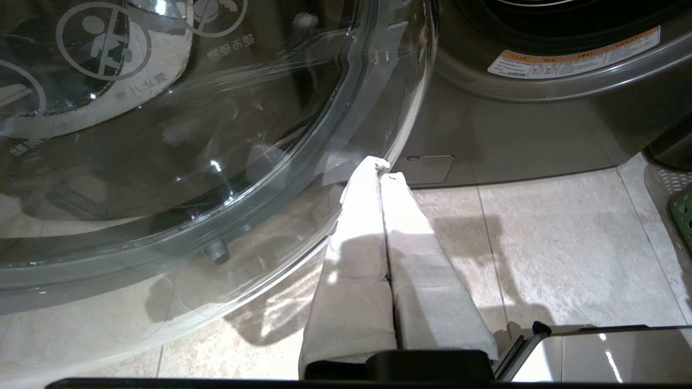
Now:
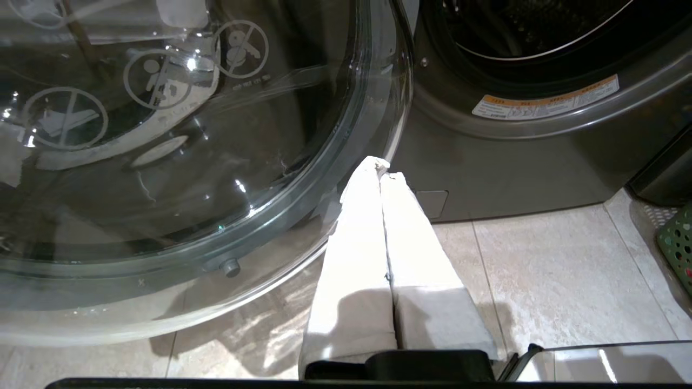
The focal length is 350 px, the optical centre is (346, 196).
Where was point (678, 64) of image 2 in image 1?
out of view
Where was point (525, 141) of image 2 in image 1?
[544, 103]
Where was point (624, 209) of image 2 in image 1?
[639, 173]
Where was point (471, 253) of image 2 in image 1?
[475, 219]
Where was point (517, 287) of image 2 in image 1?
[520, 255]
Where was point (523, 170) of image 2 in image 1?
[537, 134]
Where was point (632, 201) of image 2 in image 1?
[647, 165]
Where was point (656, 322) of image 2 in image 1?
[659, 292]
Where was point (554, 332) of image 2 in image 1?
[556, 301]
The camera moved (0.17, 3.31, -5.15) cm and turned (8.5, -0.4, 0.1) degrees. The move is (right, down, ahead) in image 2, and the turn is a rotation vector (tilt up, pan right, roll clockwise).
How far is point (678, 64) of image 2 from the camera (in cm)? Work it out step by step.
In image 1: out of view, so can't triangulate
Depth ~ 54.5 cm
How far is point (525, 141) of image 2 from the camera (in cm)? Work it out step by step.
In image 1: (544, 103)
Lens distortion: small
With the camera's turn undone = (544, 103) rotated by (-8.5, 0.4, -0.1) degrees = (542, 156)
Shift in x = 542 - 525 = 17 px
Pixels from centre = 542 - 346 = 196 px
Depth = (focal length * move right - pixels from centre * move ahead) / shift = (350 * 0.17 - 196 * (-5.15)) / 17 = (59.5 - (-1009.4)) / 17 = 1068.9 / 17 = 62.9 cm
